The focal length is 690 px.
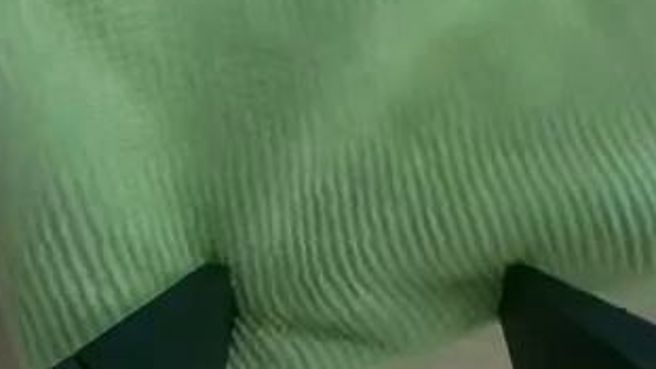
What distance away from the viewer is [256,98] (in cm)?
10.7

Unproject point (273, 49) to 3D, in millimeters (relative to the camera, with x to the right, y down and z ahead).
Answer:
(-9, -21, 107)

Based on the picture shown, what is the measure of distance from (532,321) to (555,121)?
0.032 m

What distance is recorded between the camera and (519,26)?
0.367 ft

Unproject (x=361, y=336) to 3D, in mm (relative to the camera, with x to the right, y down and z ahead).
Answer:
(5, 24, 107)

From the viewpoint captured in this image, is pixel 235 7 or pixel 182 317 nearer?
pixel 182 317

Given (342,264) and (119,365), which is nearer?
(119,365)

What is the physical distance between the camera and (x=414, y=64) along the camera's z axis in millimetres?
108

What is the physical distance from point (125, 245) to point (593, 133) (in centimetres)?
7.4

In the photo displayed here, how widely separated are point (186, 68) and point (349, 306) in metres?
0.045

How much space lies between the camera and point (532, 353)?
9.8cm

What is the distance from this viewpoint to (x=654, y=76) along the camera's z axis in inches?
4.45

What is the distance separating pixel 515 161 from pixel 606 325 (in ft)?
0.101

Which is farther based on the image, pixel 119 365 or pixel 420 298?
pixel 420 298

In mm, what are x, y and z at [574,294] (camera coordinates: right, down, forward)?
(34, 15, 95)

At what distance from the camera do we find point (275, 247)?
10.5 centimetres

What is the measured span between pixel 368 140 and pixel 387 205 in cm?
1.1

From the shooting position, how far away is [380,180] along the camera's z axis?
106 millimetres

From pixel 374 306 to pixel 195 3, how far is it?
55 mm

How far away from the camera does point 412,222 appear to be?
0.105 m

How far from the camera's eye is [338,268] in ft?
0.343
